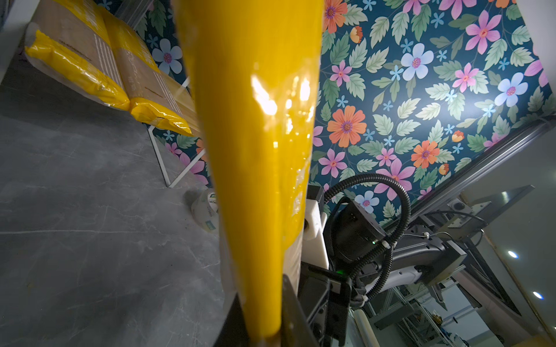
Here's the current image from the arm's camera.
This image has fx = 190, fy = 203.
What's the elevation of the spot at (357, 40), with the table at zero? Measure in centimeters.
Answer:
Its height is 58.8 centimetres.
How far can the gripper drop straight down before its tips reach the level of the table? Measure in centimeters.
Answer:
I'd estimate 24.5 centimetres.
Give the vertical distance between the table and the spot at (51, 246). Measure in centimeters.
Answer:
Its height is 0.0 centimetres.
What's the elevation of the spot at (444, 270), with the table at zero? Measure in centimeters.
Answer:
Its height is 36.1 centimetres.
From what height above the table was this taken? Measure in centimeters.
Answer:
The camera is at 30.0 centimetres.
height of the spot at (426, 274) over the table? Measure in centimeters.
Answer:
Its height is 33.0 centimetres.
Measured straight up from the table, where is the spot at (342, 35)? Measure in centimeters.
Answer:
It's 56.3 centimetres up.
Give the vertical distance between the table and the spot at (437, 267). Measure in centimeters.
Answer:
Its height is 35.5 centimetres.
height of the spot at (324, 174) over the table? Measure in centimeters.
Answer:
It's 29.5 centimetres up.
